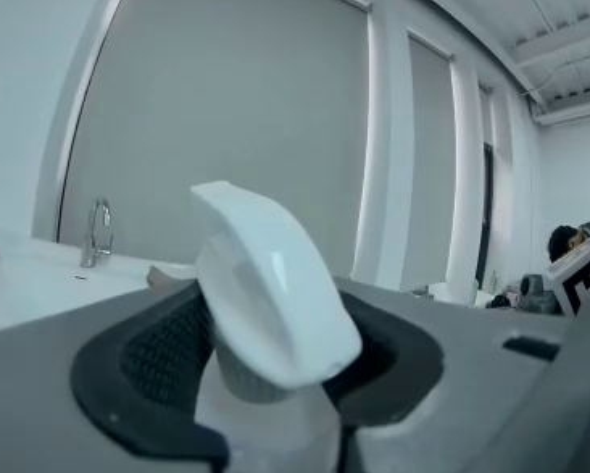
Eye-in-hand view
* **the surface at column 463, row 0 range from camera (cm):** 130.1
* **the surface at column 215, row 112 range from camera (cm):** 101.4
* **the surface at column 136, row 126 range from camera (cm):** 86.8
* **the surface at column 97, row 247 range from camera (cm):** 72.2
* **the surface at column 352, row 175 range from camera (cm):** 143.8
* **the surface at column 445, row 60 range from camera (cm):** 179.5
